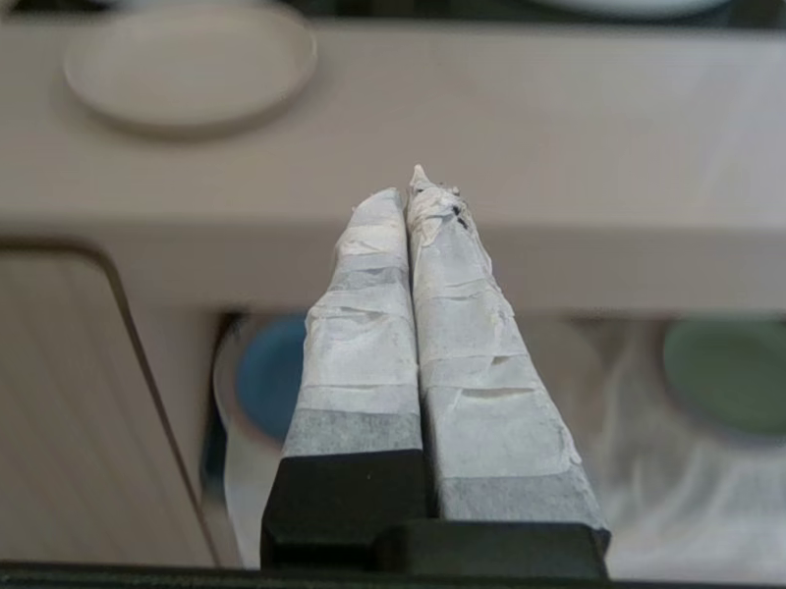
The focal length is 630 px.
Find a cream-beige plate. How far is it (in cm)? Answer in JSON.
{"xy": [191, 65], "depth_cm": 53.4}
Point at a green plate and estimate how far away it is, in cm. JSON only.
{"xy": [750, 379], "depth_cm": 81.0}
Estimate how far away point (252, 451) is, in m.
0.74
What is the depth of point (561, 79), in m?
0.54
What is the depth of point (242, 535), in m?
0.79
